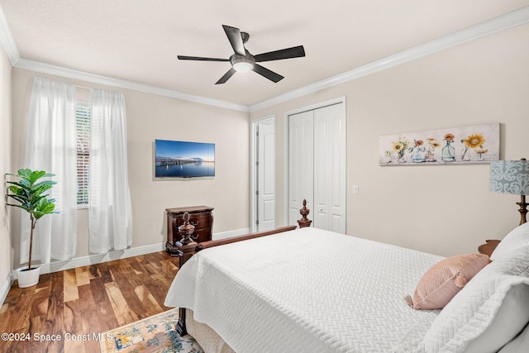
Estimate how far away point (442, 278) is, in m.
1.154
